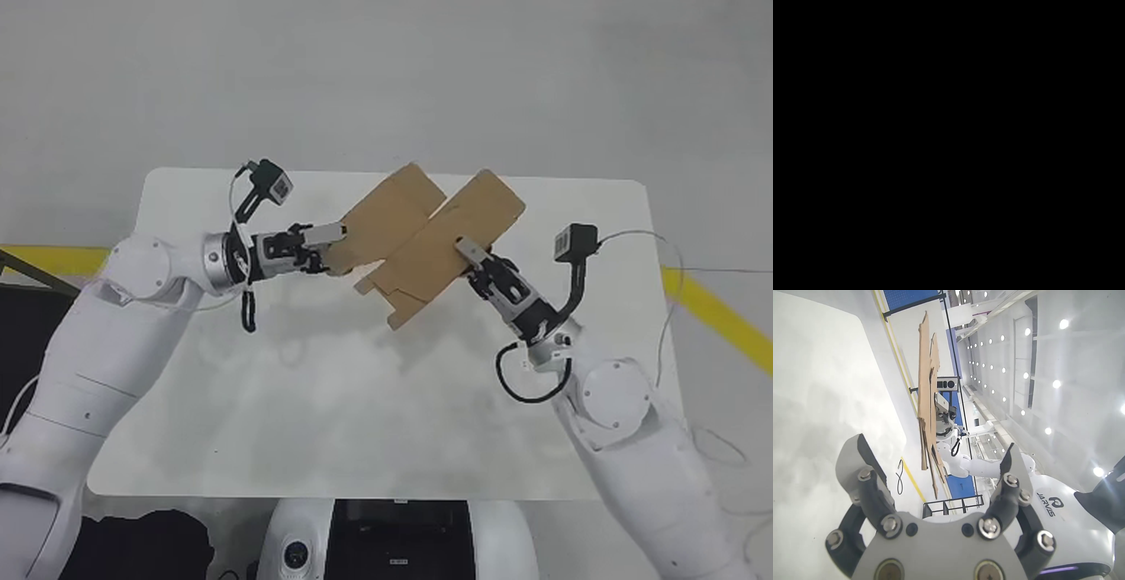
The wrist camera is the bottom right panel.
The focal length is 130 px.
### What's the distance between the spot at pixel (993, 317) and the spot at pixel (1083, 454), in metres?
Looks like 6.06 metres.

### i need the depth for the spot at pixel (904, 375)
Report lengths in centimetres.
Approximately 290 centimetres.

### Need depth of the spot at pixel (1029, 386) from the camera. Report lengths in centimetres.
454 centimetres from the camera.

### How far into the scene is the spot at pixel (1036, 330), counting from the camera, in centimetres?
Roughly 375 centimetres.

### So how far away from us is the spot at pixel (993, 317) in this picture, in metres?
Somewhere near 5.24 metres.

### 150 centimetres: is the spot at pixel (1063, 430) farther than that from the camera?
yes

